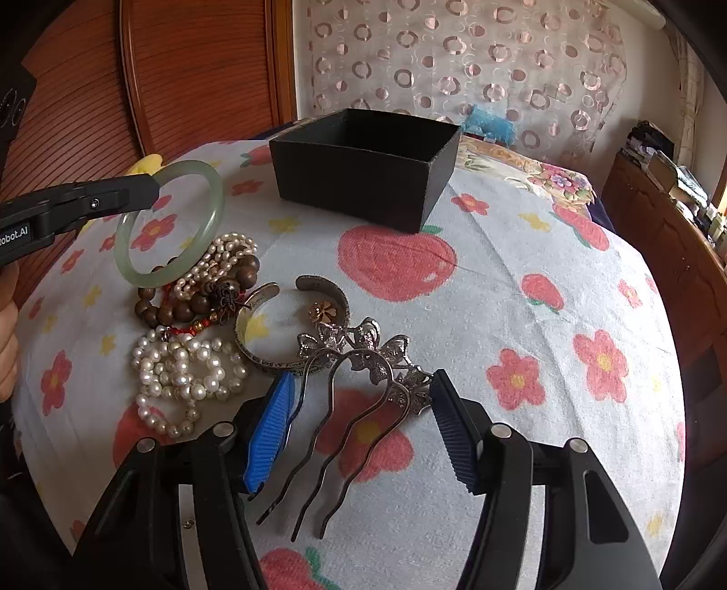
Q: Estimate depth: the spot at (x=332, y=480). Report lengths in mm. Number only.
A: 99
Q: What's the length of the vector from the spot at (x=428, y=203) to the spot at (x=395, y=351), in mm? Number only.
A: 120
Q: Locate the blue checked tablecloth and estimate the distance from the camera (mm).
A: No blue checked tablecloth visible
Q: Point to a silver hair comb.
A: (x=364, y=363)
